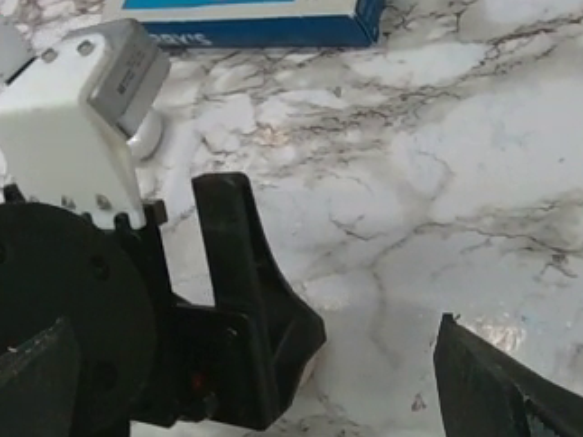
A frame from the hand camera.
### Could you estimate how far the surface at x=49, y=147 is from the camera?
249 mm

### Could you estimate how far the surface at x=435, y=235 is from the camera?
364 mm

### Could you estimate how far the surface at x=282, y=194 is from the camera?
413 mm

### Could you estimate how far the surface at x=479, y=278 is from the camera?
347 mm

### Could you estimate how far the surface at x=351, y=246 is from the camera?
383 mm

### Could you estimate how far the surface at x=370, y=246 is from the camera?
378 mm

### I want to know how far the surface at x=51, y=76 is from the camera.
243 mm

### Not the pixel distance, the real one: how far is the surface at x=435, y=235 from the surface at x=282, y=194?
96 mm

